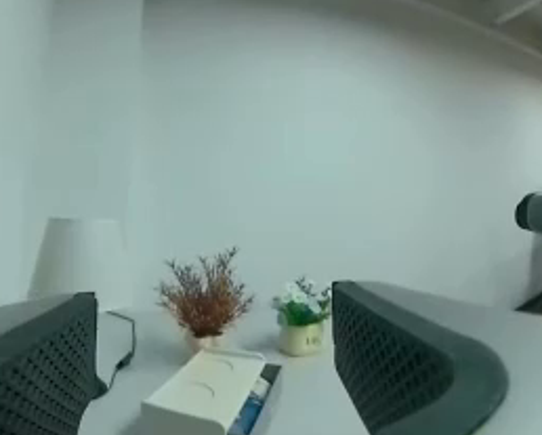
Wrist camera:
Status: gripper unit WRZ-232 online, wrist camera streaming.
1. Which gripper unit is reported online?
WRZ-232
2. Next: the box at pixel (206,406) or the surface at (305,217), which is closer to the camera?
The box at pixel (206,406)
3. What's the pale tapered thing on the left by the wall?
A white lamp
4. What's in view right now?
A white lamp, two potted plants, a white box with something blue in its side, a black cord and the gripper fingers, against a plain pale wall.
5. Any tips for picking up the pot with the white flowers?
Grip the pot itself with light, even force and keep clear of the flowers and leaves.
